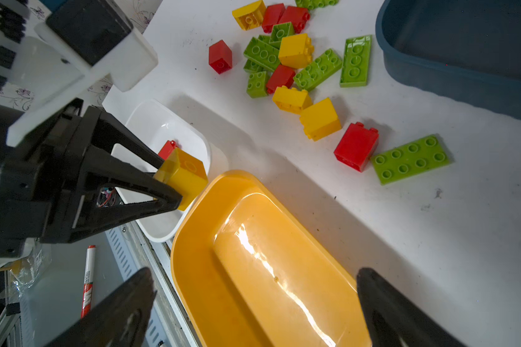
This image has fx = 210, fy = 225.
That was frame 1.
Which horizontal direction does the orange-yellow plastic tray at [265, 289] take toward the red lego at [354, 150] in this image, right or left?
right
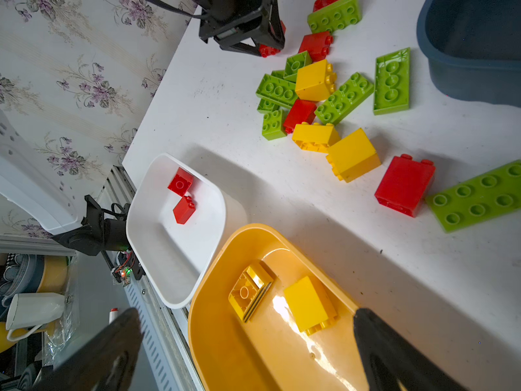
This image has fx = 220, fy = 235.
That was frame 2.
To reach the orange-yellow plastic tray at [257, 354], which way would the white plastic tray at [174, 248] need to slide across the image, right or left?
right
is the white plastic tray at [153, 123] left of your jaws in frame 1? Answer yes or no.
yes
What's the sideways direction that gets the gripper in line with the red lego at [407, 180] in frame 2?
right
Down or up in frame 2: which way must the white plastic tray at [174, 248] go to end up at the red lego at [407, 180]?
up
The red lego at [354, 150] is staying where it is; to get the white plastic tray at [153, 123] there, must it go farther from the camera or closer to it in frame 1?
closer
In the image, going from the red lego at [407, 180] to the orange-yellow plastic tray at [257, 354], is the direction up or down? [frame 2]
down
